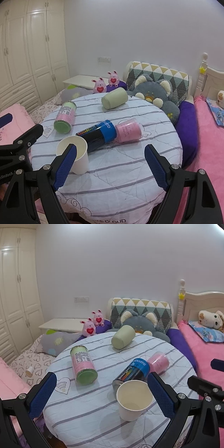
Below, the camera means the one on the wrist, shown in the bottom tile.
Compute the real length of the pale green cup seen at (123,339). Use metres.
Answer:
0.121 metres.
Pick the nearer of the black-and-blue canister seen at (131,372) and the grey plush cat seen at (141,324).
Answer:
The black-and-blue canister.
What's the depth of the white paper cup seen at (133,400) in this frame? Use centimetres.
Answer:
22.0 centimetres.
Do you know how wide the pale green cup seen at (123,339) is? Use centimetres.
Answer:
7.3 centimetres.
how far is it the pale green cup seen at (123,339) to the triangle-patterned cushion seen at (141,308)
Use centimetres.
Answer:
75.3 centimetres.
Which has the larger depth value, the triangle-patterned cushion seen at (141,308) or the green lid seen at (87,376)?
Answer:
The triangle-patterned cushion.
